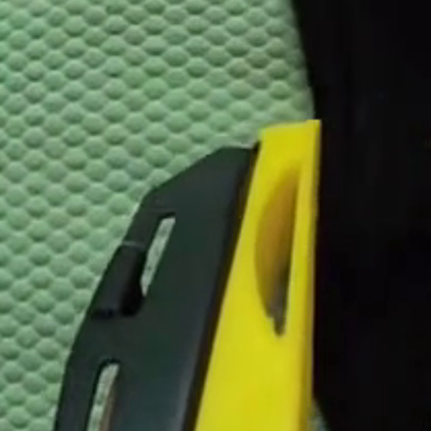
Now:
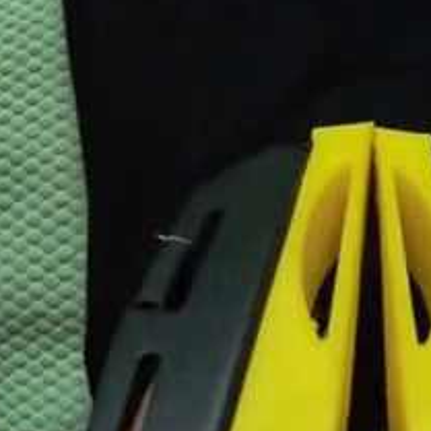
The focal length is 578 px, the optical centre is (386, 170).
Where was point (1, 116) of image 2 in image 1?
out of view
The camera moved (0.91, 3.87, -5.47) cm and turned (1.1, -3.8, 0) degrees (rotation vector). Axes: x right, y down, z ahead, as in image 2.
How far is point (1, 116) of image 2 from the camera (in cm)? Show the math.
In image 1: out of view, so can't triangulate
Depth ≈ 21.7 cm
